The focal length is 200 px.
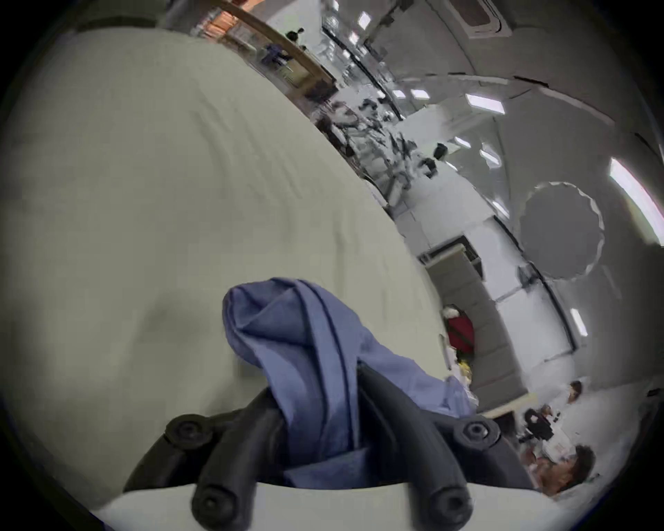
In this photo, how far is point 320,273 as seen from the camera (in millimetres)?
224

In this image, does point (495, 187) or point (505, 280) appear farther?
point (495, 187)

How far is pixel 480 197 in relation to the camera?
2469 millimetres

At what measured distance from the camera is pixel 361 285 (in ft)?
0.995

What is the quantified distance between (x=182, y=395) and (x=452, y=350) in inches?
41.35

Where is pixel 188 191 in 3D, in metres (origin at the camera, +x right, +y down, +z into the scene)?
(-0.115, -0.059, 0.122)

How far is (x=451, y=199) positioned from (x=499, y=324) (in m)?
2.684

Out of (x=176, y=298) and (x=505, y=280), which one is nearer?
(x=176, y=298)

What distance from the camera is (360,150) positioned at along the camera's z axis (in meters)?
4.359

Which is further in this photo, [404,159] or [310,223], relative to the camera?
[404,159]

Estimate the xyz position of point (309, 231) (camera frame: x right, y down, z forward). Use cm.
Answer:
(-3.0, -4.5, 25.0)

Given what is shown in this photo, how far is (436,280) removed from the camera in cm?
132.8

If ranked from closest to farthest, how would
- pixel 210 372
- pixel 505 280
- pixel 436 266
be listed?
pixel 210 372
pixel 436 266
pixel 505 280

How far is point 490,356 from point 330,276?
1.141 meters

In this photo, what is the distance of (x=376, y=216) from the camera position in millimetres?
760

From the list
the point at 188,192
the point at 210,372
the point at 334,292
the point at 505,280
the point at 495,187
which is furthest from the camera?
the point at 495,187

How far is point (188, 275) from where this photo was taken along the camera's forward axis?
0.330ft

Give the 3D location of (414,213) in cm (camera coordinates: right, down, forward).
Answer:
(147.3, -95.4, 326.8)

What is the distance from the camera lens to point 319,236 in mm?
267

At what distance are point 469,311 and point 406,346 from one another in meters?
0.993

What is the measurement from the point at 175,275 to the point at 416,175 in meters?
2.730

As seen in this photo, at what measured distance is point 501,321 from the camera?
842 millimetres

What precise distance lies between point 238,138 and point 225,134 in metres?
0.024
